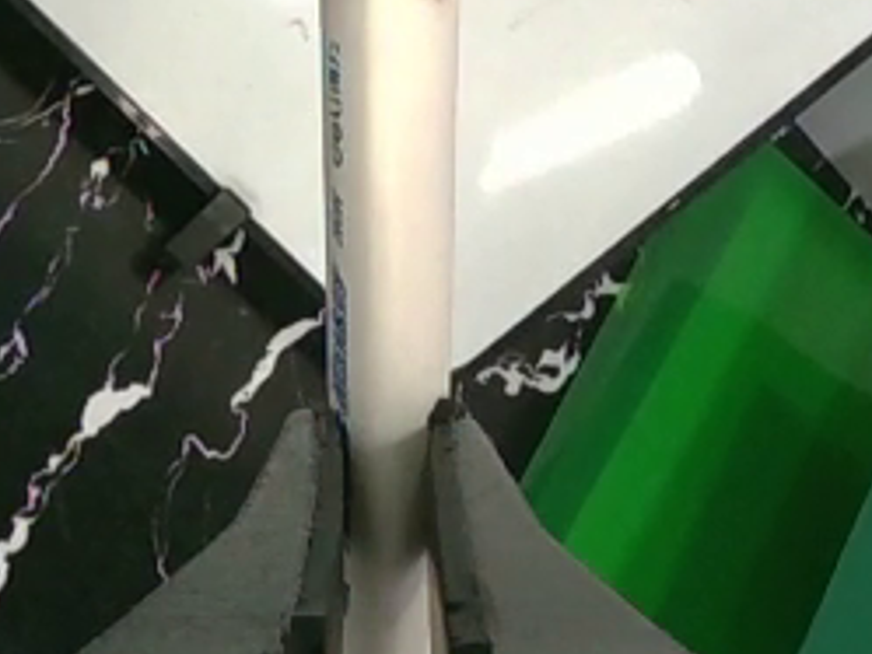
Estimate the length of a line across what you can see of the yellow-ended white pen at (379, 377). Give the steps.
Actual size: about 1.2 cm
Opposite edges: (330, 377), (446, 377)
Size in pixels = 446 - 330 = 116 px
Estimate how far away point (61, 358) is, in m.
0.468
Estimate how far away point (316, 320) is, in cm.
52.3
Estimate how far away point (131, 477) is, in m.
0.472
